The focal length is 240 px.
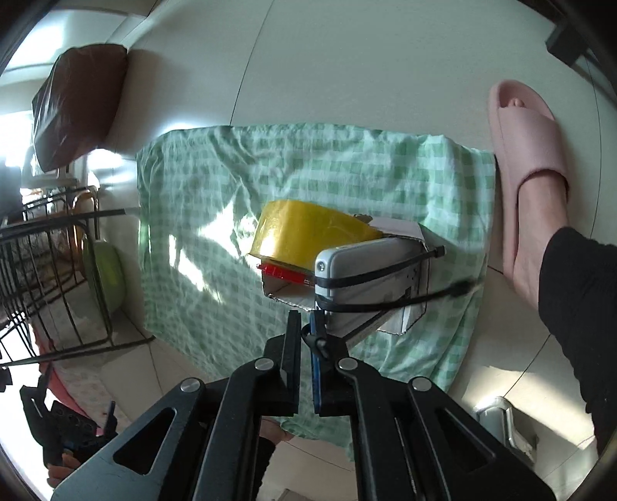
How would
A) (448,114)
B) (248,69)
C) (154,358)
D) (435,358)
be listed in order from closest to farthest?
(448,114), (435,358), (248,69), (154,358)

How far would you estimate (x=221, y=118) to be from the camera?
1.121 feet

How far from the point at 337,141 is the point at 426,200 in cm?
12.9

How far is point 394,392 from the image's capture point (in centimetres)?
7.0

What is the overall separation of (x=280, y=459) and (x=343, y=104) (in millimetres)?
883

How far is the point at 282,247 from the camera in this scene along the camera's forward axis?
0.163 m

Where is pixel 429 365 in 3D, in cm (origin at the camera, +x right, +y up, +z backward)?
(17.2, -14.4, -26.8)

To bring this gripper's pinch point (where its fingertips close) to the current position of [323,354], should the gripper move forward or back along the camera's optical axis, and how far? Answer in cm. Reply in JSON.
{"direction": "back", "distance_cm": 4.0}

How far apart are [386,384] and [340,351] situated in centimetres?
2.5

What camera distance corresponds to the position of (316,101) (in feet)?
0.884

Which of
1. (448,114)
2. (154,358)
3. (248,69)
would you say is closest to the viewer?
(448,114)

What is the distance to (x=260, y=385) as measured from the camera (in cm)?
7.4

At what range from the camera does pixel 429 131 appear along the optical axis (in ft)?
0.723

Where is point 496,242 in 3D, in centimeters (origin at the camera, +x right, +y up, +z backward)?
(22.9, 2.0, -21.4)

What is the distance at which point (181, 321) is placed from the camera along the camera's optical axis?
1.743ft

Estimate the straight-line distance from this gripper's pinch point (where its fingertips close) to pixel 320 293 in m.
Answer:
0.020

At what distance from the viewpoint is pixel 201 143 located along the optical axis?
1.133ft

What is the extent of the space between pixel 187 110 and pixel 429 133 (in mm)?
444

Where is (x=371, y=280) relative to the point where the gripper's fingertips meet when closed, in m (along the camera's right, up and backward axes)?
(0.043, 0.023, -0.023)

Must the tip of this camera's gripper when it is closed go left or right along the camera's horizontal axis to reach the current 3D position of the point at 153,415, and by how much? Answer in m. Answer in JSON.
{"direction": "left", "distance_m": 0.046}

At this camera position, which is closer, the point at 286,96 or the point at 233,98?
the point at 286,96

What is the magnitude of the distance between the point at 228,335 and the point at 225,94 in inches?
18.23

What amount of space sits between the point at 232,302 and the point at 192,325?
0.173 metres

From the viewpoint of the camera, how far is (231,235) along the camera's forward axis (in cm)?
37.6

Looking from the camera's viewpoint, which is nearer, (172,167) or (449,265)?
(449,265)

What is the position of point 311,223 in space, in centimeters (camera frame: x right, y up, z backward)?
(0.5, 2.4, -15.9)
